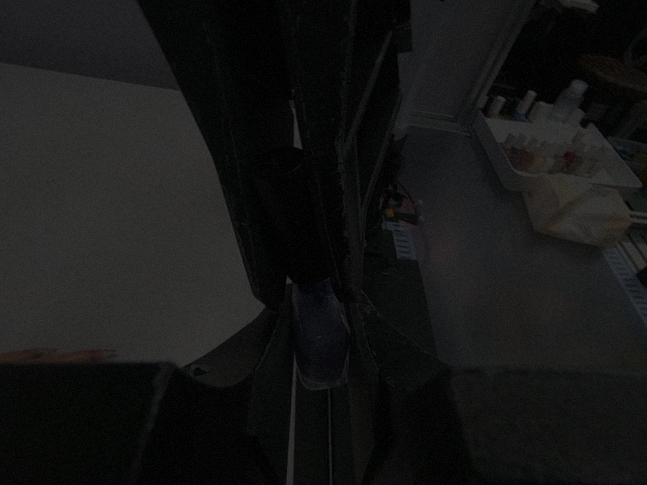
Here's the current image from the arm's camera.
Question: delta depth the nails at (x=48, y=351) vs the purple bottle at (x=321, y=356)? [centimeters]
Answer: About 27.6 cm.

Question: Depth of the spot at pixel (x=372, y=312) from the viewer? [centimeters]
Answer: 11.6 cm.

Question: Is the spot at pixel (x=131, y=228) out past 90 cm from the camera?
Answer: no

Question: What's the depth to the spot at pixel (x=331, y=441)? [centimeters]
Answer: It's 38.7 cm away.

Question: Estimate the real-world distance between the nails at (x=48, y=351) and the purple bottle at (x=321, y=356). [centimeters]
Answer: I'd say 39.4 cm.

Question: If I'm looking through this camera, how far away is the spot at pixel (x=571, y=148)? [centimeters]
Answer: I'd estimate 73.2 cm.

